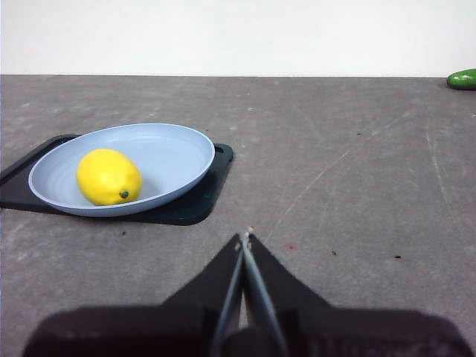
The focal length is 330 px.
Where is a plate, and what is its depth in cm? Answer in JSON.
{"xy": [172, 155], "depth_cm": 43.1}
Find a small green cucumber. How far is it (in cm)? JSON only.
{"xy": [463, 79], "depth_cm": 62.6}
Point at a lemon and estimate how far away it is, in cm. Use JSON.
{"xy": [108, 178], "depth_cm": 31.5}
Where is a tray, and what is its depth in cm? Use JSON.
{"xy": [192, 207], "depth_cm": 34.8}
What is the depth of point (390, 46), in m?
0.694
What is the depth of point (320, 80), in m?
0.718
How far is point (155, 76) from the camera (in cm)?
77.9
